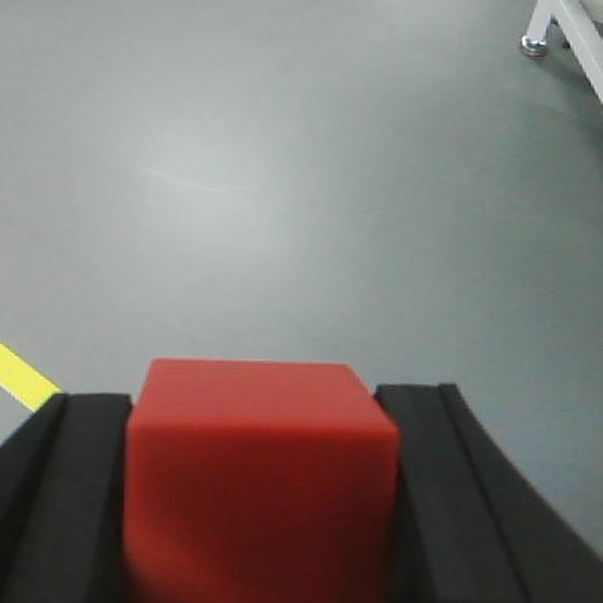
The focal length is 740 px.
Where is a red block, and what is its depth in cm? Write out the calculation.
Position in the image: (262, 464)
Endpoints: (126, 502), (392, 502)
Span in the image = 392 − 126 = 266 px
Actual span ≈ 3.6 cm
Distance = focal length × actual span / span in the image = 740 × 3.6 / 266 = 10.0 cm
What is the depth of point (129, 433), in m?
0.100
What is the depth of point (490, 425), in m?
1.189
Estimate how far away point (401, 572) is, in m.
0.098
